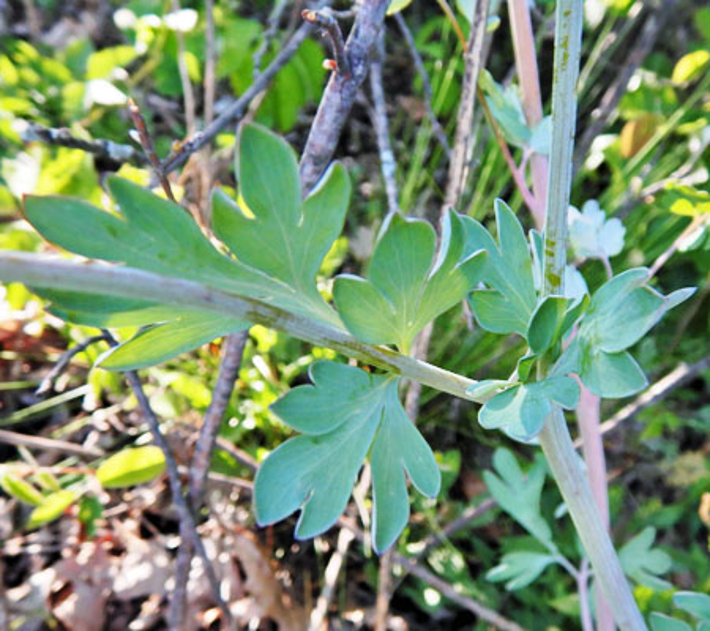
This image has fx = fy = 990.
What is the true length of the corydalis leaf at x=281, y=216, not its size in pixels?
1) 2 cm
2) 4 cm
2)

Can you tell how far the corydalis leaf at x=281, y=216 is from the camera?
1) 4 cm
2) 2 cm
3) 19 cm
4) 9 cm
3)

